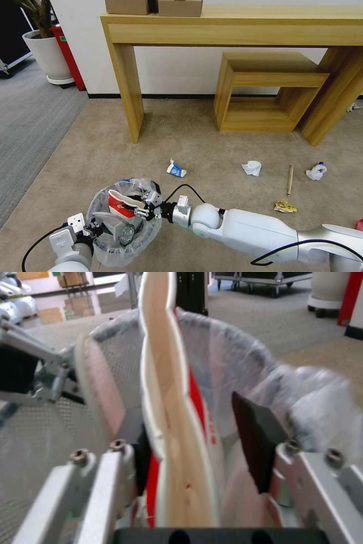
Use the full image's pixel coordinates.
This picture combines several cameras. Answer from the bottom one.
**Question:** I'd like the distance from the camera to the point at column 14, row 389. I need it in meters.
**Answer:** about 0.140 m

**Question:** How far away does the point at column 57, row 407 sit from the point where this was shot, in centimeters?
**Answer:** about 18.1 cm

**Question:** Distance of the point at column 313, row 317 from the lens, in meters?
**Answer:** about 1.532 m

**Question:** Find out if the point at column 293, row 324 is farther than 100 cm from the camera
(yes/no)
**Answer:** yes

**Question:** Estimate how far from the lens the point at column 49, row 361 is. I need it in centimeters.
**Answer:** about 15.7 cm

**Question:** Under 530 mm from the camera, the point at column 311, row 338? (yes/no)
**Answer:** no

